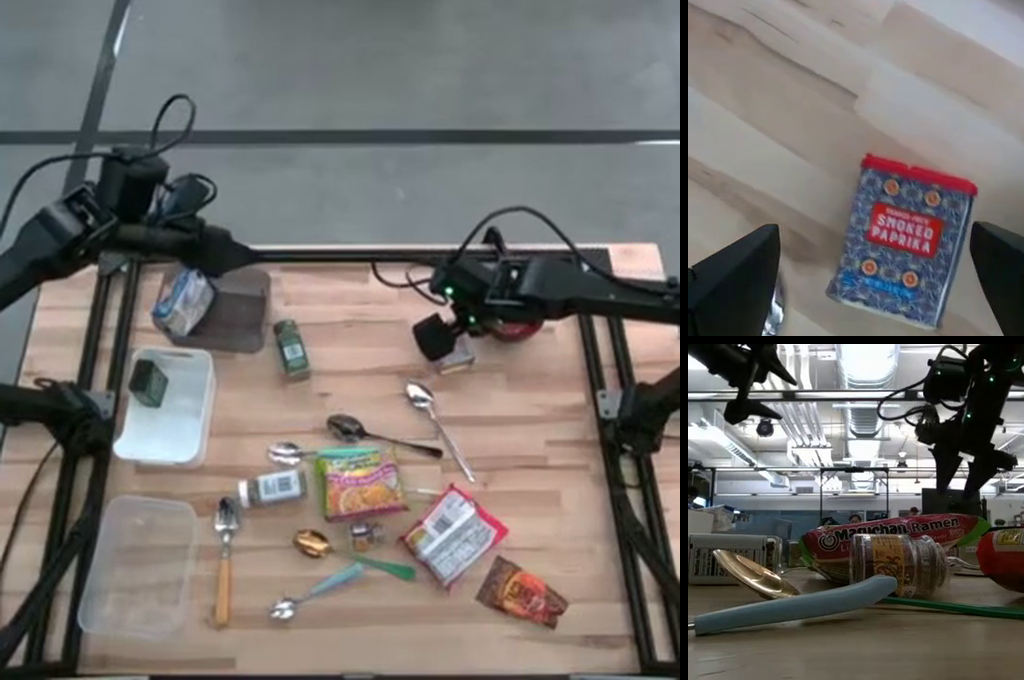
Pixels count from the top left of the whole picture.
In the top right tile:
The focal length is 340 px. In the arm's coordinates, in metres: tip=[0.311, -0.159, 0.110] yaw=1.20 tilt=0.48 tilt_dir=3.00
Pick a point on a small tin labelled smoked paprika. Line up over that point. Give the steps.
Small tin labelled smoked paprika: at (903, 247)
Where the gripper would land: (886, 232)
Offset right in the image ≈ 0.009 m
Offset up in the image ≈ -0.007 m
Image right, in the arm's axes = (cos(yaw), sin(yaw)) = (cos(1.20), sin(1.20)) = (0.362, 0.932)
Image up, in the arm's axes = (-sin(yaw), cos(yaw)) = (-0.932, 0.362)
Move = offset right × image right + offset up × image up = 0.009 × (0.362, 0.932) + (-0.007) × (-0.932, 0.362) = (0.010, 0.006) m
Goal = tip + move = (0.311, -0.159) + (0.010, 0.006) = (0.321, -0.153) m
Length of the move = √(0.010² + 0.006²) = 0.012 m
Lined up to begin with (within 0.02 m)? 0.012 < 0.02, so yes
